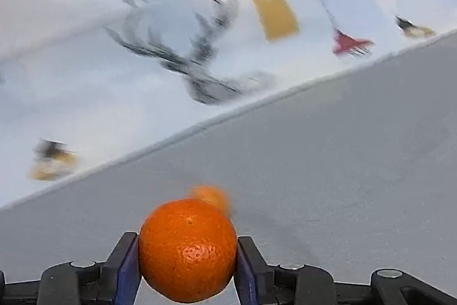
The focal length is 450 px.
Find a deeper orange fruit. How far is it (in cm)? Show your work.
Location: (187, 237)
Endpoints: (138, 250), (236, 250)
Size in pixels = 236 - 138 = 98 px
True size ≈ 2.9 cm
Depth = focal length * true size / size in pixels = 450 * 2.9 / 98 = 13.3 cm
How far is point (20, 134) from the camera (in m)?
0.577
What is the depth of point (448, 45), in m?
0.612
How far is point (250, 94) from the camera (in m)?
0.595
